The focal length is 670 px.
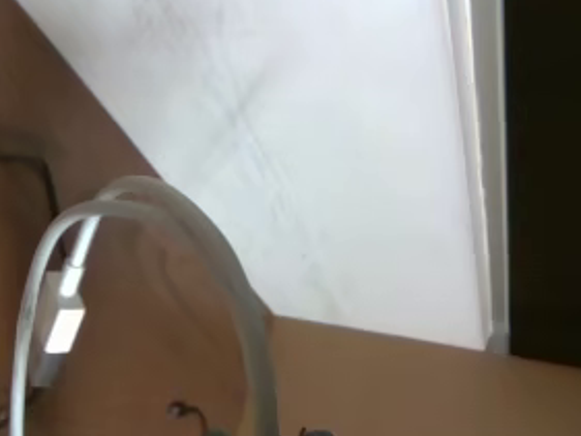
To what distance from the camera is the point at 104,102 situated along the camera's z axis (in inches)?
26.30

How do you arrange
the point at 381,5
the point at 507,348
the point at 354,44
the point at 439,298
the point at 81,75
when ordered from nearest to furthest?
the point at 381,5, the point at 354,44, the point at 81,75, the point at 439,298, the point at 507,348

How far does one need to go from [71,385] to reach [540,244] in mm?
685

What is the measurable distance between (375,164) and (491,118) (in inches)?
4.49

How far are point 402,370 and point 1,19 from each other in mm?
770

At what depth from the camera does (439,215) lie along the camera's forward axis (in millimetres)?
691

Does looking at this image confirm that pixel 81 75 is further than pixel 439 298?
No

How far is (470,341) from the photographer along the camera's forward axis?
101.2 cm

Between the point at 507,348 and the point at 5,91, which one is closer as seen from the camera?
the point at 5,91

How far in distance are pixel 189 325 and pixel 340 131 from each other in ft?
1.355

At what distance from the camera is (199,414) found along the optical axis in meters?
0.955

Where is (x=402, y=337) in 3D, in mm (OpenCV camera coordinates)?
(179, 193, 1082)

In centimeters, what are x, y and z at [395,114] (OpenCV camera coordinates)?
(8.6, -8.4, 55.4)

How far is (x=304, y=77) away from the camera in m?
0.544

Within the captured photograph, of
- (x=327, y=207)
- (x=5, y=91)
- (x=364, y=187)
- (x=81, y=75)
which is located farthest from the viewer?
(x=327, y=207)

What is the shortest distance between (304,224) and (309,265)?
5.06 inches

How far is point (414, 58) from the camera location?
1.602 ft

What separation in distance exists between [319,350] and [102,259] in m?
0.509

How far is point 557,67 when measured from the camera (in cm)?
112.5

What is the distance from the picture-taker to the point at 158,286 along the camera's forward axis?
2.668ft

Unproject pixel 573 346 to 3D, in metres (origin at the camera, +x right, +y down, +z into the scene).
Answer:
(0.405, 0.184, 0.969)

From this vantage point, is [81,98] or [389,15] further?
[81,98]

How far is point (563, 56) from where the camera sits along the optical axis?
1130 millimetres
